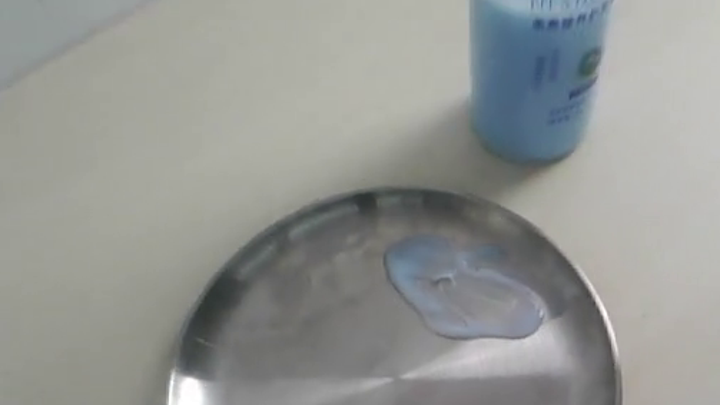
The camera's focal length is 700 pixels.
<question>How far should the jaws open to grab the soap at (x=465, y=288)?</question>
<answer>Around 8.7cm.</answer>
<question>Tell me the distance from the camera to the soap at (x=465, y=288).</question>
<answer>Around 44.7cm.</answer>
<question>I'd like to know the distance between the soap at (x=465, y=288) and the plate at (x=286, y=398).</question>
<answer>Around 12.9cm.</answer>
